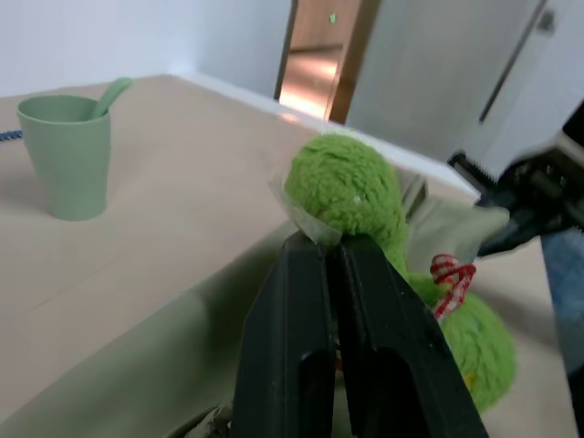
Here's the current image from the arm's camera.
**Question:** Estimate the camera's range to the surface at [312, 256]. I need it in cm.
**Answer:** 7.4 cm, roughly.

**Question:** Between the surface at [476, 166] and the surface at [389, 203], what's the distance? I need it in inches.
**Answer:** approx 7.6 in

